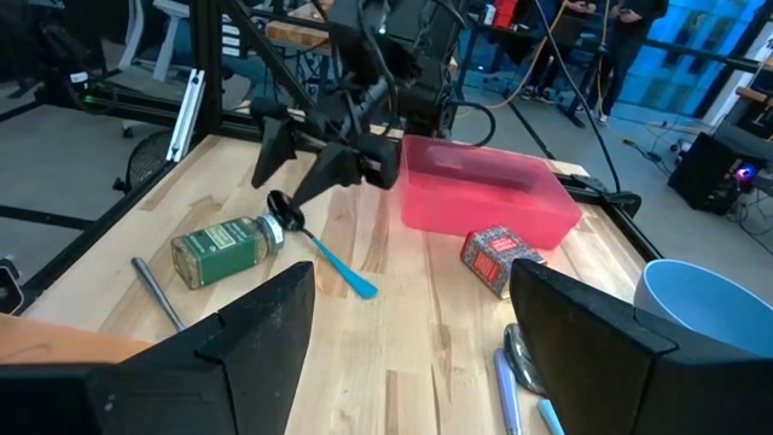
If I nudge the green-lidded spice jar horizontally to increase its separation from the gripper, does it move right or left?
Left.
If air were blown at the green-lidded spice jar from the outside inward toward the photo's middle, which way would the green-lidded spice jar be pushed, right or left?
Right.
